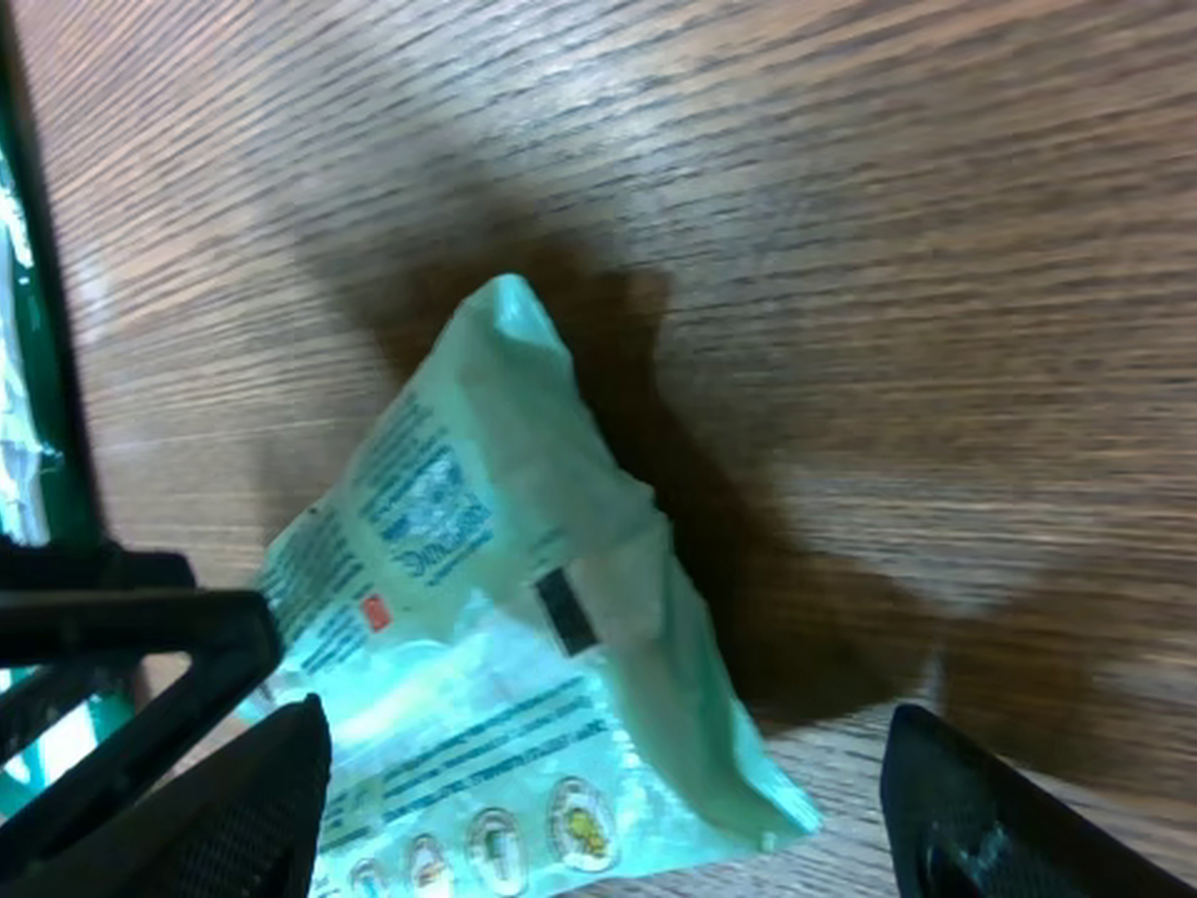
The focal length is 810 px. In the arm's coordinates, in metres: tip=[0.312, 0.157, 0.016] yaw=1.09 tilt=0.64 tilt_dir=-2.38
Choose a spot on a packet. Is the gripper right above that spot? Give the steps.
Packet: pixel (549, 762)
Going straight down, the gripper lands at: (628, 723)
Offset right in the image ≈ -0.013 m
Offset up in the image ≈ -0.011 m
Image right, in the arm's axes = (cos(yaw), sin(yaw)) = (cos(1.09), sin(1.09)) = (0.462, 0.887)
Image up, in the arm's axes = (-sin(yaw), cos(yaw)) = (-0.887, 0.462)
Move = offset right × image right + offset up × image up = -0.013 × (0.462, 0.887) + (-0.011) × (-0.887, 0.462) = (0.004, -0.017) m
Target = tip + move = (0.312, 0.157) + (0.004, -0.017) = (0.316, 0.140) m
Length of the move = √(0.004² + (-0.017)²) = 0.017 m
Lined up (within 0.02 m)? 0.017 < 0.02, so yes
